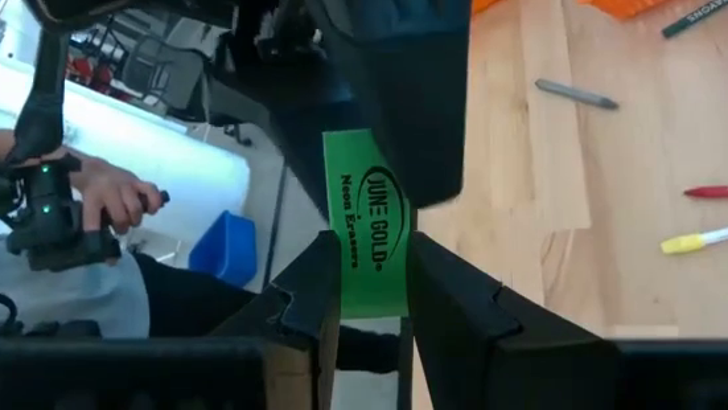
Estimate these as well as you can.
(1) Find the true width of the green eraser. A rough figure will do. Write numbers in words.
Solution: two centimetres
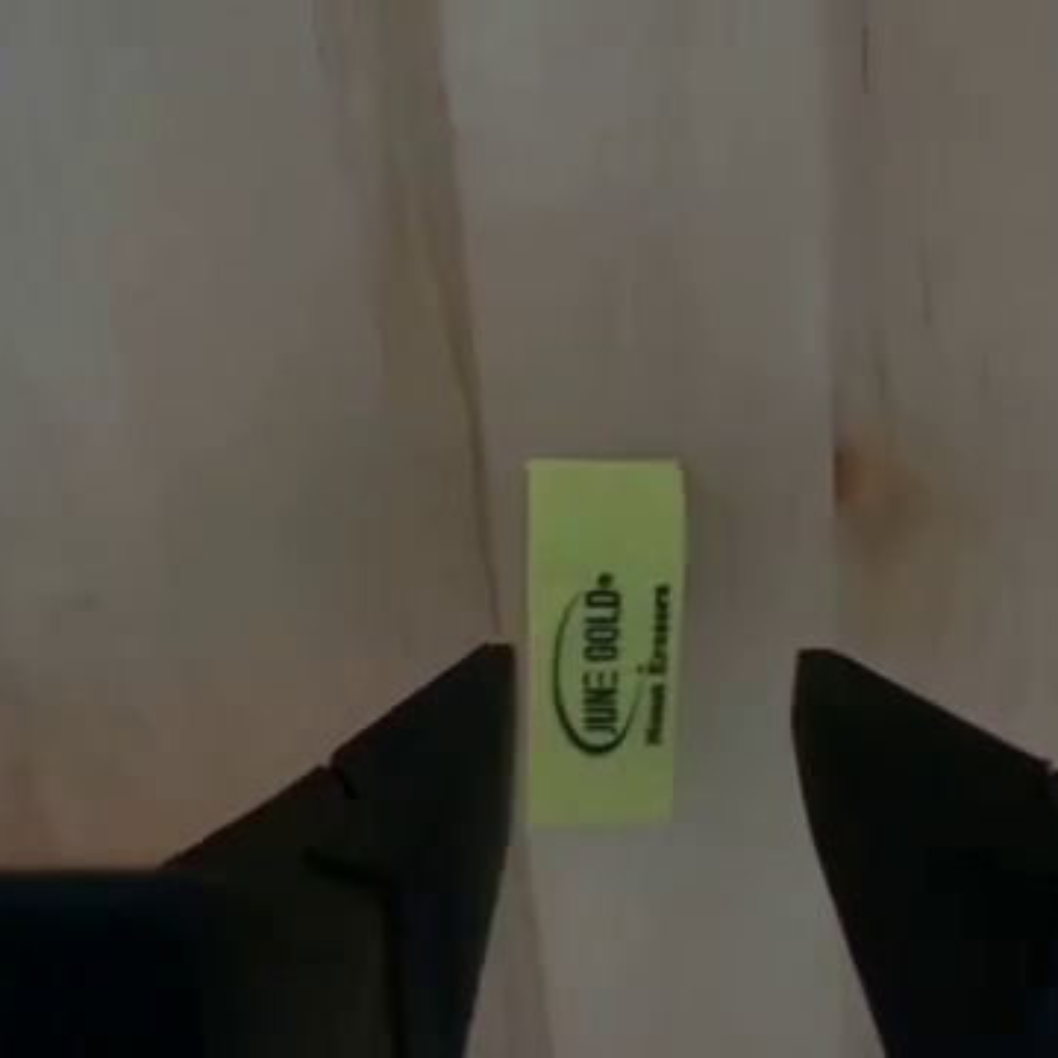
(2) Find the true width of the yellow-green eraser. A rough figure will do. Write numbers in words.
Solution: two centimetres
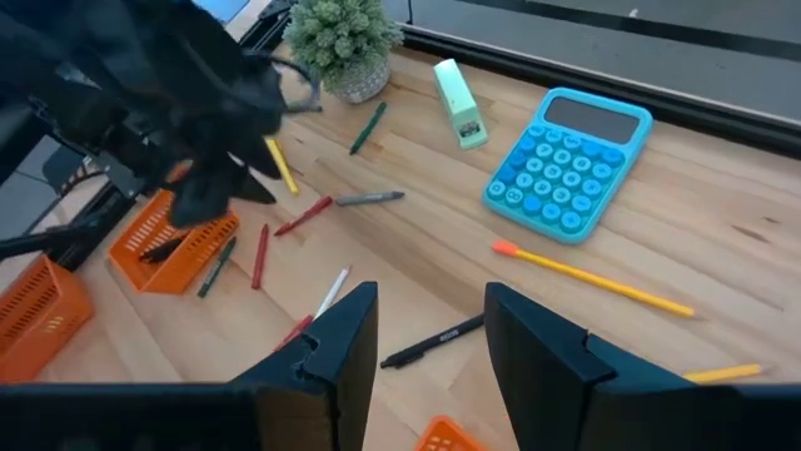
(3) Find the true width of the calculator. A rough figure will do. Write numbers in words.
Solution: eleven centimetres
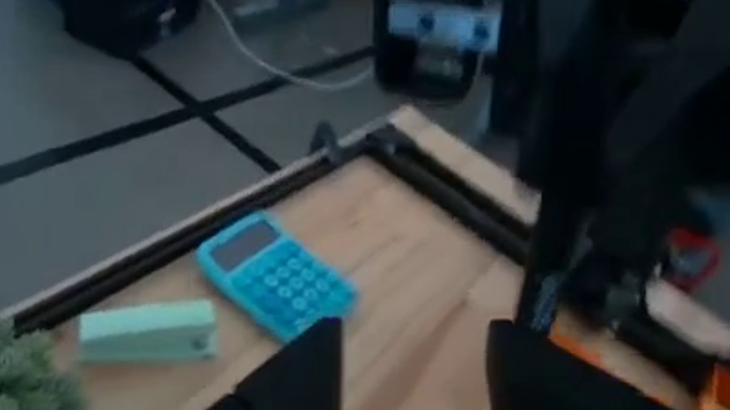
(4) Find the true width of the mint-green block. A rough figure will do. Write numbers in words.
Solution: five centimetres
